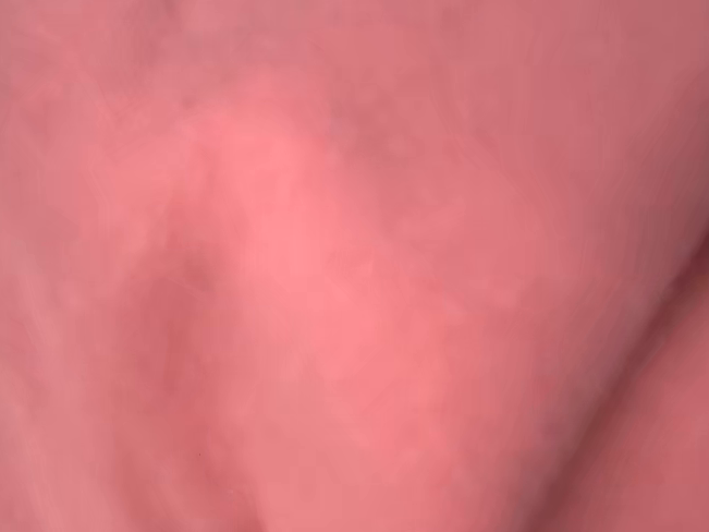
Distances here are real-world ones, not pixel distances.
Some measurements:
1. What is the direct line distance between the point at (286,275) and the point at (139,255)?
approx. 0.7 inches
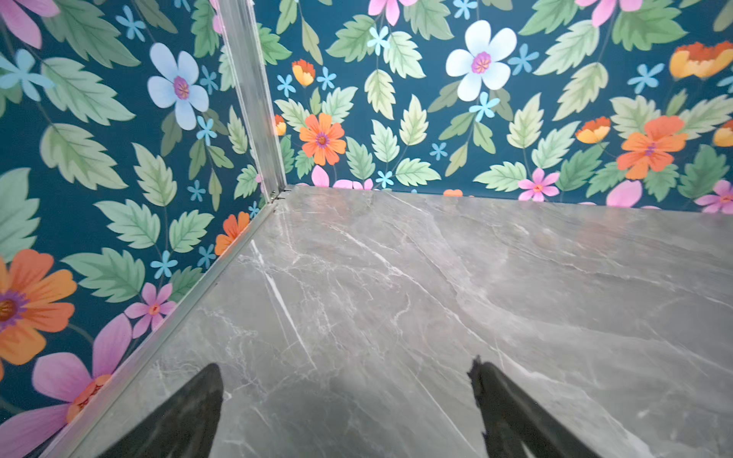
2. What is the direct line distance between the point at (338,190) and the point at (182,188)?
approx. 9.3 inches
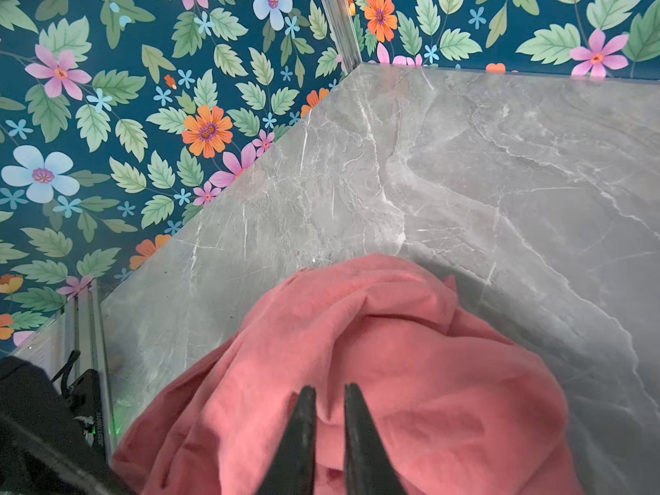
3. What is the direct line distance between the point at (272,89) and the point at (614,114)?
approx. 22.8 inches
